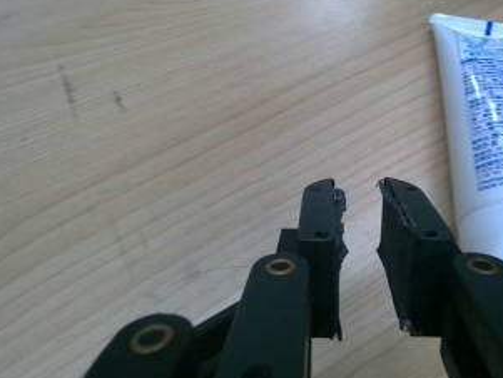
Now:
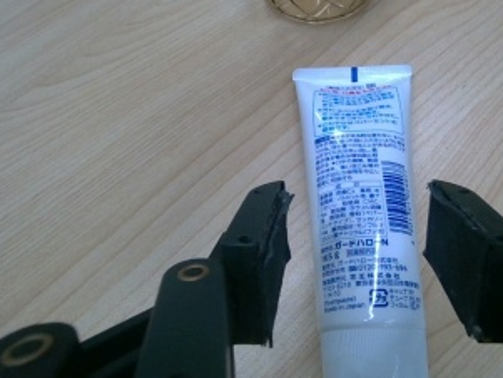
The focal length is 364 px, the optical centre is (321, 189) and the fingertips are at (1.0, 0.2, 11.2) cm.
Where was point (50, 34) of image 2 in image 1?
out of view
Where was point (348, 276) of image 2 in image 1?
out of view
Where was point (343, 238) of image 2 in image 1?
[500, 130]
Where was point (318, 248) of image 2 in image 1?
[467, 141]
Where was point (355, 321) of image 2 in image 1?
out of view
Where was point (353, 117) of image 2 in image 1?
[497, 52]
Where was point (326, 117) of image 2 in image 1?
[472, 46]
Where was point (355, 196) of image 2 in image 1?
out of view
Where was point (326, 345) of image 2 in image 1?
[482, 222]
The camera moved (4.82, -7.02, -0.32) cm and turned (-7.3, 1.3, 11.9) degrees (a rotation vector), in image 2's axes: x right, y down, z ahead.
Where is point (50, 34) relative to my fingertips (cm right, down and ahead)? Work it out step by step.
In image 1: out of view, so can't triangulate
Estimated depth ≈ 21.8 cm
Right of the camera ≈ -16.4 cm
Down from the camera ≈ -9.4 cm
From the fingertips = (right, down, depth) − fingertips = (-16.4, -9.4, 21.8) − (1.0, 0.2, 11.2) = (-17.4, -9.6, 10.6) cm
Would the fingertips close on that exact spot? no
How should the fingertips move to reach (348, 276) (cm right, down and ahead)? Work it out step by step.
In image 1: out of view, so can't triangulate
Estimated depth ≈ 12.7 cm
Right of the camera = (x − centre x) × depth / focal length = (348 − 321) × 12.7 / 364 = 0.9 cm
Down from the camera = (y − centre y) × depth / focal length = (276 − 189) × 12.7 / 364 = 3.0 cm
From the fingertips = (right, down, depth) − fingertips = (0.9, 3.0, 12.7) − (1.0, 0.2, 11.2) = (-0.1, 2.8, 1.5) cm
Would the fingertips close on that exact spot? no
